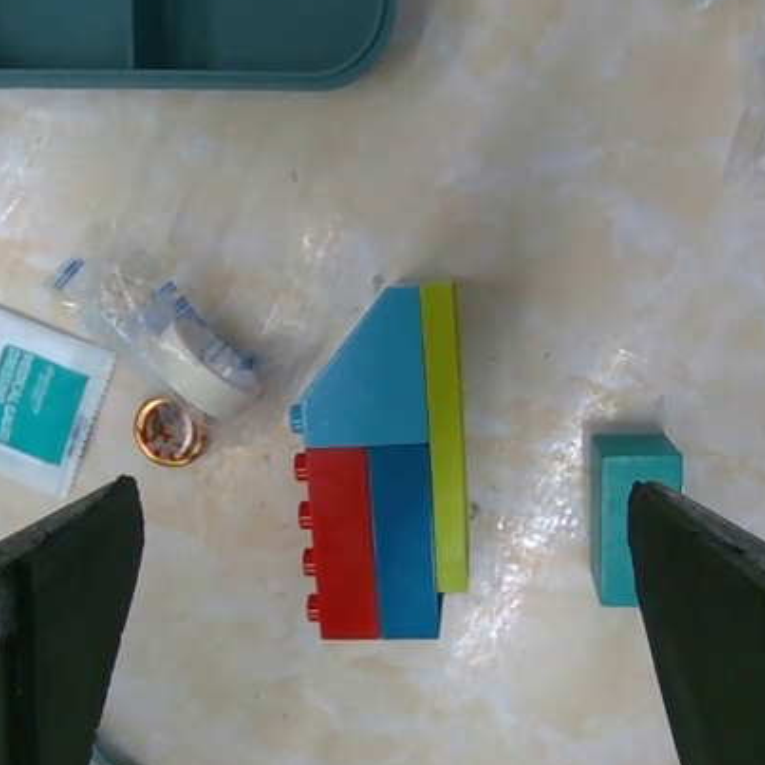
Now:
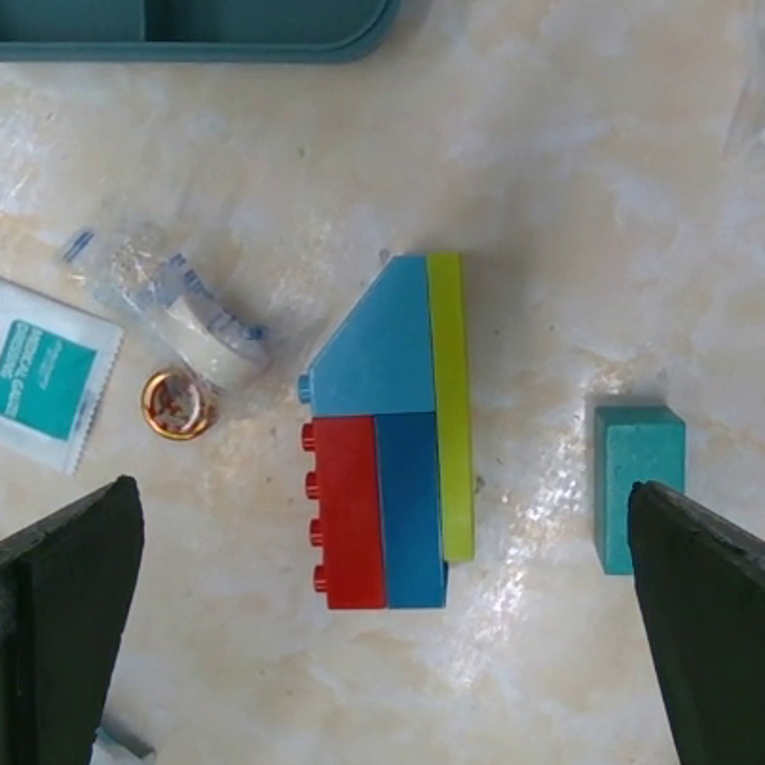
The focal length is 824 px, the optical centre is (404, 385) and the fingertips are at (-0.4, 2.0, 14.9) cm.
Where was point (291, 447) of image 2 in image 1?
[284, 474]
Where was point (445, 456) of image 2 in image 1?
[438, 488]
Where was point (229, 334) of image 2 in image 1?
[221, 363]
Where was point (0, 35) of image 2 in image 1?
out of view
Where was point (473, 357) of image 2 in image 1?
[468, 386]
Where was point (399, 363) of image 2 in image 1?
[393, 392]
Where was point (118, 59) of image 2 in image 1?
[107, 86]
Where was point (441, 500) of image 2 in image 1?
[435, 532]
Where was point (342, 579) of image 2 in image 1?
[335, 610]
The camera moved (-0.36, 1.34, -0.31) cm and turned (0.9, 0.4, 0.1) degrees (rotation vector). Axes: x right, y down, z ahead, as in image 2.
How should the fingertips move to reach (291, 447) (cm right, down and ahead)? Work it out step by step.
Match in image 1: (284, 474)
Lens distortion: small
Without the rotation = (284, 474) rotated by (-0.9, -0.4, -0.1) degrees = (278, 487)
Shift in y = 487 - 447 = 40 px
Pixels from centre = 487 - 385 = 102 px
Depth = (focal length * move down - pixels from centre * move ahead) / shift = (824 * 1.34 - 102 * (-0.31)) / 40 = (1104.16 - (-31.62)) / 40 = 1135.78 / 40 = 28.4 cm
Right of the camera = (x - centre x) * depth / focal length = (291 - 404) * 28.4 / 824 = -3.9 cm
Down from the camera = (y - centre y) * depth / focal length = (447 - 385) * 28.4 / 824 = 2.1 cm
From the fingertips = (right, down, depth) - fingertips = (-3.9, 2.1, 28.4) - (-0.4, 2.0, 14.9) = (-3.5, 0.1, 13.5) cm
Between the fingers? no
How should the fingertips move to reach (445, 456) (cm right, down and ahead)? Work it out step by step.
Match in image 1: (438, 488)
Lens distortion: small
Without the rotation = (438, 488) rotated by (-0.9, -0.4, -0.1) degrees = (432, 501)
Shift in y = 501 - 456 = 45 px
Pixels from centre = 501 - 385 = 116 px
Depth = (focal length * move down - pixels from centre * move ahead) / shift = (824 * 1.34 - 116 * (-0.31)) / 45 = (1104.16 - (-35.96)) / 45 = 1140.12 / 45 = 25.3 cm
Right of the camera = (x - centre x) * depth / focal length = (445 - 404) * 25.3 / 824 = 1.3 cm
Down from the camera = (y - centre y) * depth / focal length = (456 - 385) * 25.3 / 824 = 2.2 cm
From the fingertips = (right, down, depth) - fingertips = (1.3, 2.2, 25.3) - (-0.4, 2.0, 14.9) = (1.7, 0.2, 10.4) cm
Between the fingers? no
